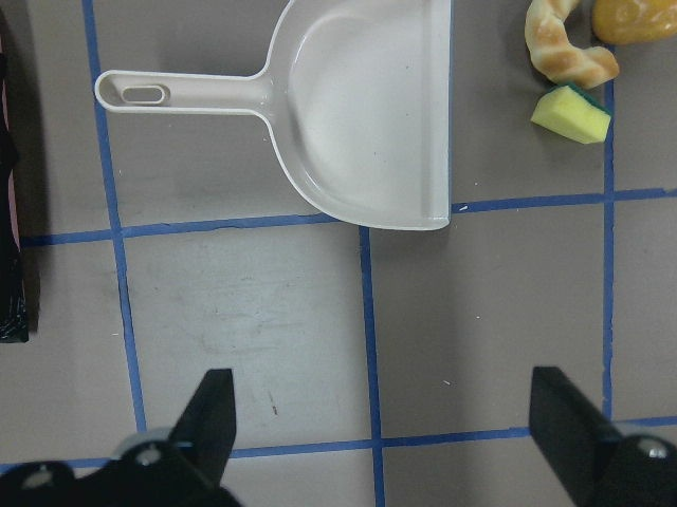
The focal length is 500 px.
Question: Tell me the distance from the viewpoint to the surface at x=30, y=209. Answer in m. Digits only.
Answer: 0.476

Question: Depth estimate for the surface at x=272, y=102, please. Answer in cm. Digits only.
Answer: 42.5

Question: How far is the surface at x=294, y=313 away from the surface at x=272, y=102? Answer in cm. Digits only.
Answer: 20.1

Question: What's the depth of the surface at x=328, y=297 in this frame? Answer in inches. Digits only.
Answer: 19.3

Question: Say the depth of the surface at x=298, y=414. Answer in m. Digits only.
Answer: 0.504

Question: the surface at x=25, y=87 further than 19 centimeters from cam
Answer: Yes

